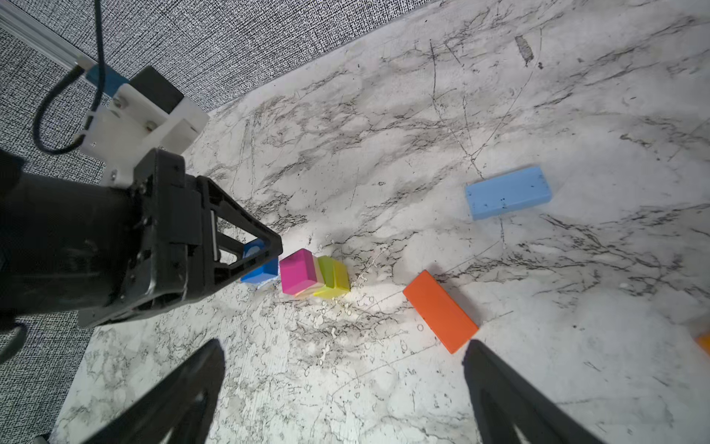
A tight bounding box around the blue slab seen at (519, 190) must grow to also include the magenta cube seen at (299, 276). Which side edge has to be pushed outward, the left or right one?
[1] right [2] left
=> [2]
If the image were spun half a turn in its own plane, would the magenta cube seen at (299, 276) lie to the left or right of the blue slab seen at (519, 190)?
[1] right [2] left
=> [1]
